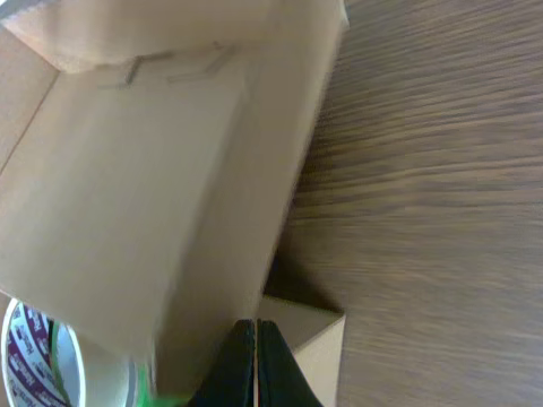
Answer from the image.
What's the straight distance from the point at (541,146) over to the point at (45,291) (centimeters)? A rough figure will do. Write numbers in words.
twenty-one centimetres

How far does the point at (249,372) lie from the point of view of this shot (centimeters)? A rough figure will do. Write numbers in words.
seven centimetres

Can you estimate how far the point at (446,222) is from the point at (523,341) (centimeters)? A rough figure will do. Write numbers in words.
five centimetres

